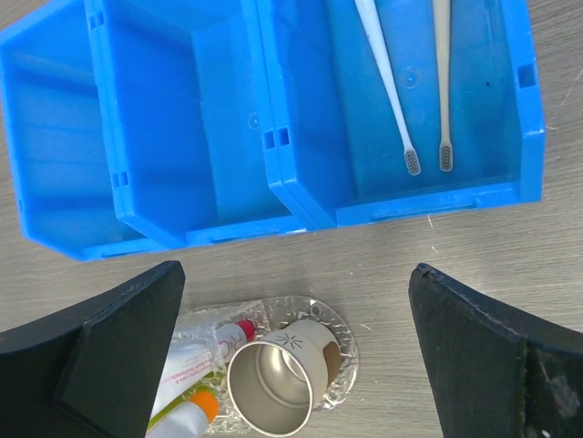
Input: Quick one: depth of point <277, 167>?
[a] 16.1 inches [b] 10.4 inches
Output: [b] 10.4 inches
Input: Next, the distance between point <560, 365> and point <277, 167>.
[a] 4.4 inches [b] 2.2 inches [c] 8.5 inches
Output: [c] 8.5 inches
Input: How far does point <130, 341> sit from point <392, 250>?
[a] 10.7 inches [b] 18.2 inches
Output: [a] 10.7 inches
